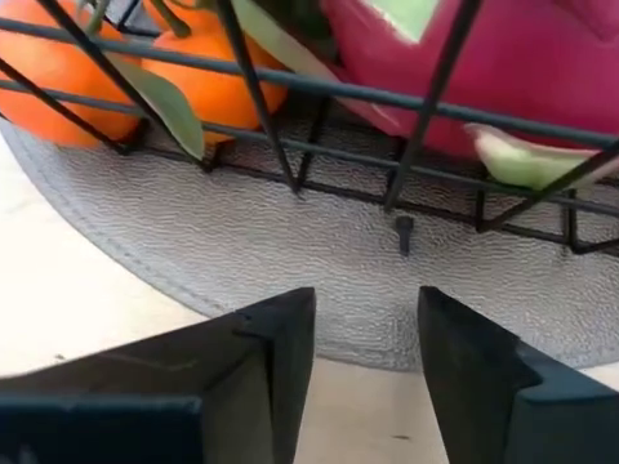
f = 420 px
Estimate the real-world distance between point 372,195 and point 216,298. Give it in cm. Leave out the unit.
5.9

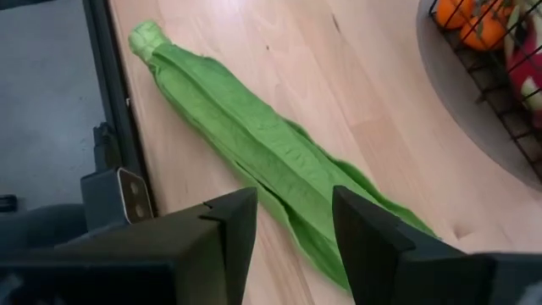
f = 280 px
Estimate the real-world distance between point 236,59 and point 163,35. Give it in cm. Leave out the unit.
7.9

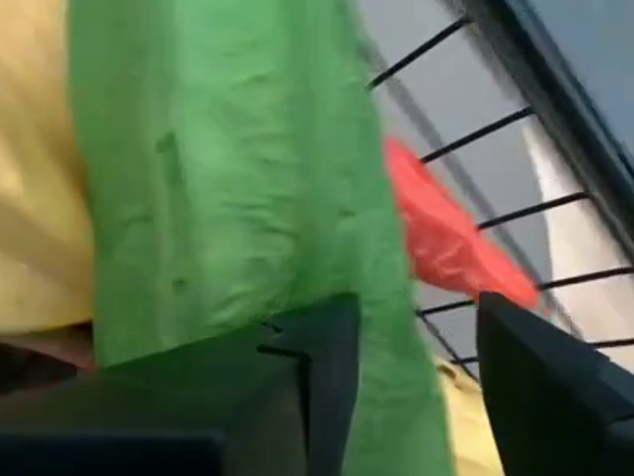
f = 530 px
Estimate the real-world distance between point 317,251 and point 217,201. Give it in cm. Leave out the unit.
2.1

